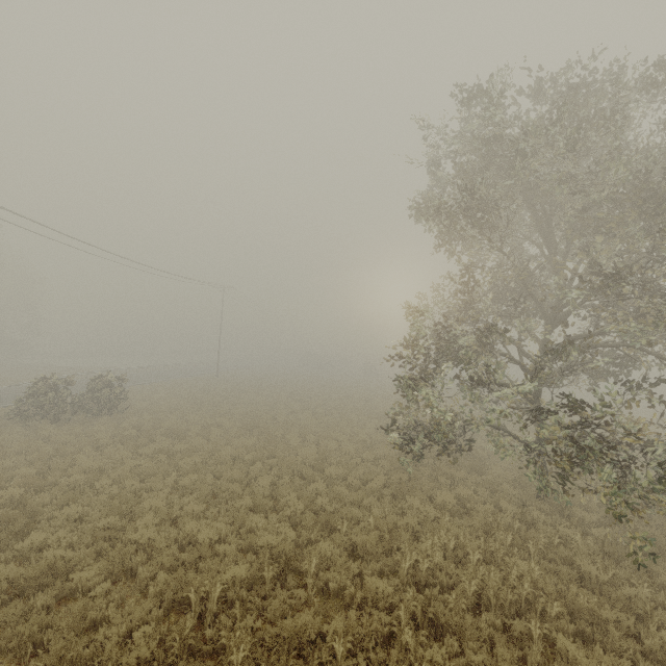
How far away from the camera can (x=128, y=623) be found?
6016mm

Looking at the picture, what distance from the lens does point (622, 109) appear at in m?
9.02

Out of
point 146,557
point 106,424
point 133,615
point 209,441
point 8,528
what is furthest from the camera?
point 106,424

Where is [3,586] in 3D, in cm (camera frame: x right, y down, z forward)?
(-652, 501, 659)

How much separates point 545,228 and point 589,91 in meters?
4.00

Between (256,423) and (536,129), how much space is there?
18836mm

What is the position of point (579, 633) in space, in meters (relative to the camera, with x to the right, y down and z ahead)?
(4.81, 5.87, 6.51)

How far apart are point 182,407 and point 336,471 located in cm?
1565

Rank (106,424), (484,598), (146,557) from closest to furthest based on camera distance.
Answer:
(484,598)
(146,557)
(106,424)

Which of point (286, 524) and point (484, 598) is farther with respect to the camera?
point (286, 524)

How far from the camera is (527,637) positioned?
612 centimetres

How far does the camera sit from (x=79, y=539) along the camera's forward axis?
8.30m

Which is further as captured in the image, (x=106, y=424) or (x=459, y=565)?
(x=106, y=424)

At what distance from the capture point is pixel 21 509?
9.44m

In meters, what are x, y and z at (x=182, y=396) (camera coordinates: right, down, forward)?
(-13.11, 5.58, 29.03)

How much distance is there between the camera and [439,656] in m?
5.37

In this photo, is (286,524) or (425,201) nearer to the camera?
(286,524)

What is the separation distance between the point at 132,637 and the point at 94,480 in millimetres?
7257

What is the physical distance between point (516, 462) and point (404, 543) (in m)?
9.78

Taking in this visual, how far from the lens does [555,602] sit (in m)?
6.55

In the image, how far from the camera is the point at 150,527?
883 cm
